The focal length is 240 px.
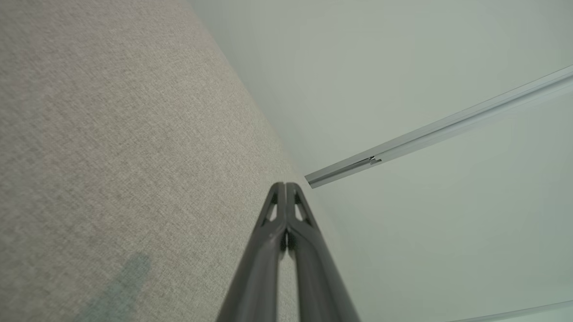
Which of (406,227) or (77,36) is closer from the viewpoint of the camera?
(77,36)

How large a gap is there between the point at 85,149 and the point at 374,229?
902 mm

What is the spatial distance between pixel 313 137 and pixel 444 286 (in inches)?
33.97

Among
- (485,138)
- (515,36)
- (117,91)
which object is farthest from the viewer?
(485,138)

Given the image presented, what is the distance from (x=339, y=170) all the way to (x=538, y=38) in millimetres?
586

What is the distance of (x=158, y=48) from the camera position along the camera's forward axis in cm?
23.6

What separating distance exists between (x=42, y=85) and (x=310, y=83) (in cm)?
57.7

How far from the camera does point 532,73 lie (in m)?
0.550

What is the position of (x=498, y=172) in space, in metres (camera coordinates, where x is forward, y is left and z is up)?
(0.688, -0.646, -0.033)

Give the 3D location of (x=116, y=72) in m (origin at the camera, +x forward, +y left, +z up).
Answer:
(0.179, 0.128, 0.067)

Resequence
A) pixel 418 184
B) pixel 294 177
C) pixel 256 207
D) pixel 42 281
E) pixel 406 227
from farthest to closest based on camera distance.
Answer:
pixel 406 227 → pixel 418 184 → pixel 294 177 → pixel 256 207 → pixel 42 281

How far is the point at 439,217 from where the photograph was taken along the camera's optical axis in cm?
79.8

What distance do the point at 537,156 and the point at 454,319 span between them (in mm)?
838

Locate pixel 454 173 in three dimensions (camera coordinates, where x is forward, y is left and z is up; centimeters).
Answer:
(71.7, -52.4, -3.7)

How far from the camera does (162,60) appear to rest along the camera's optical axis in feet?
0.759

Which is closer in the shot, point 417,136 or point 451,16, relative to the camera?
point 451,16

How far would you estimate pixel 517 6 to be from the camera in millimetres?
495

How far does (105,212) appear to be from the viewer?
5.23 inches

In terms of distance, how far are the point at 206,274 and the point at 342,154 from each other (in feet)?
2.067

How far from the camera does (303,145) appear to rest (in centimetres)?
74.0

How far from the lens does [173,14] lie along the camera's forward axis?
296 mm

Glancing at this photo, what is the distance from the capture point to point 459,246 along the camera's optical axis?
0.834 metres

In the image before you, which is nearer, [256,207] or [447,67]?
[256,207]
